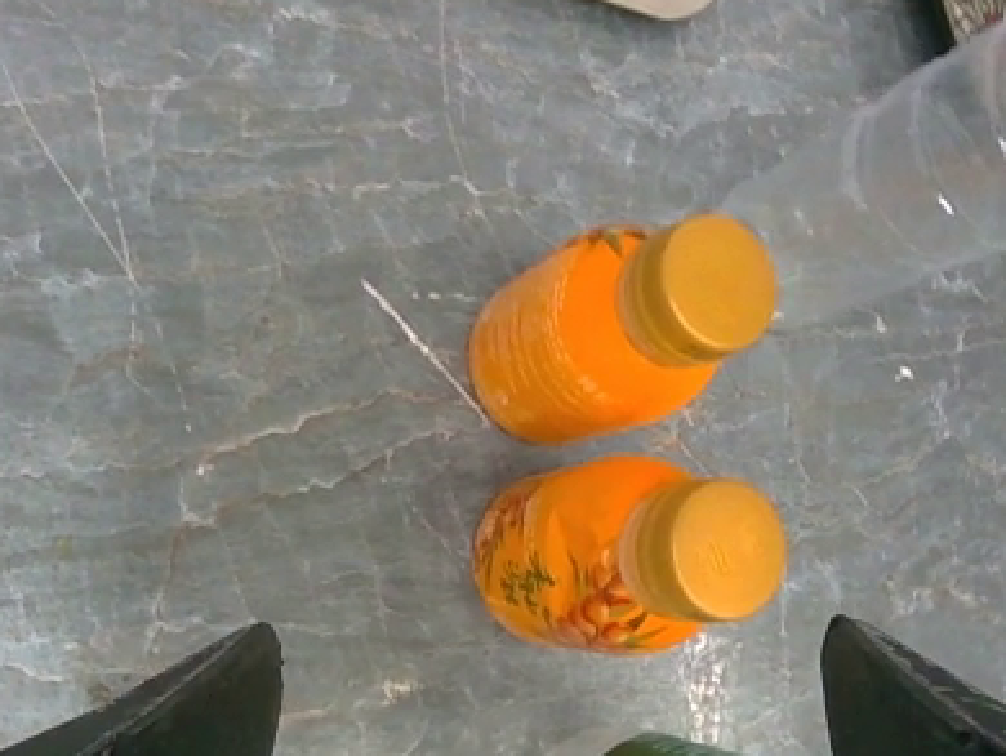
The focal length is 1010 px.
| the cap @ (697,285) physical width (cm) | 4.4 |
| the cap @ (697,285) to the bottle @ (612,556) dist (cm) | 7.9 |
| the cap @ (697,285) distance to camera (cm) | 27.5 |
